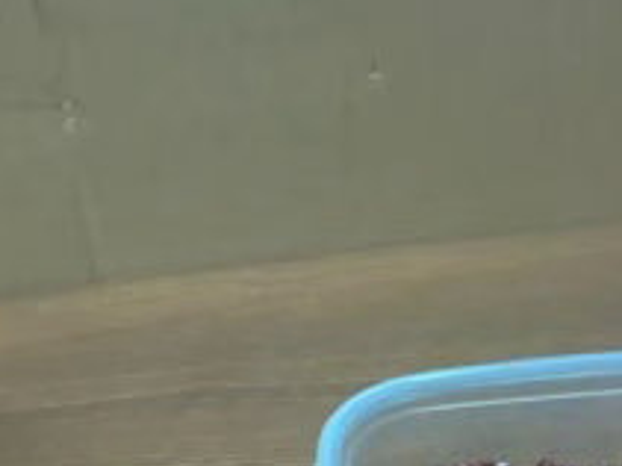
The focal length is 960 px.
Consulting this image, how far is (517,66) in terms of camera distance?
594 millimetres

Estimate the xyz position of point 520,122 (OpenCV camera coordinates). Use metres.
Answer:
(0.119, -0.063, 0.605)

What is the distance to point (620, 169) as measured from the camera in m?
0.617

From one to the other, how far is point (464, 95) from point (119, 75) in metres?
0.206

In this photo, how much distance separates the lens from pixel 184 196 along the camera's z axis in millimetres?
619

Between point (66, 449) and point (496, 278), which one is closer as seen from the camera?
point (66, 449)

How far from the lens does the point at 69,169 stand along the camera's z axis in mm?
612

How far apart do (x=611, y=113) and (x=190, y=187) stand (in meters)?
0.251

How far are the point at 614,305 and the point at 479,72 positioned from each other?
0.157 meters

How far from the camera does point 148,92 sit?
1.953 ft

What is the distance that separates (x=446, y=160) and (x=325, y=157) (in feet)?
0.237

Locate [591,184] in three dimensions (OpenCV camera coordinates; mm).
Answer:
(163, -27, 619)

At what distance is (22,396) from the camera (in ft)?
1.666

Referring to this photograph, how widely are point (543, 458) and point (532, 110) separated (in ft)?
0.977

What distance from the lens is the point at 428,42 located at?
1.928ft

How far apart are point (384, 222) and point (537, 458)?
11.50 inches

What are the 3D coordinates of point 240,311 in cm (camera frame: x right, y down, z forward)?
(-4.4, 4.7, 57.7)

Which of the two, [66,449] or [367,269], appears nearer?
[66,449]

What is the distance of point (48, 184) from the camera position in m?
0.615

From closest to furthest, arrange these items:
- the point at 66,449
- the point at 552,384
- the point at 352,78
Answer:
the point at 552,384 → the point at 66,449 → the point at 352,78

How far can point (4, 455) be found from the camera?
0.452 metres

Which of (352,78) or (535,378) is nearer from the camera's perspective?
(535,378)

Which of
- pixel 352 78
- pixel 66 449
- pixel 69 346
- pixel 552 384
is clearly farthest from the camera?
pixel 352 78
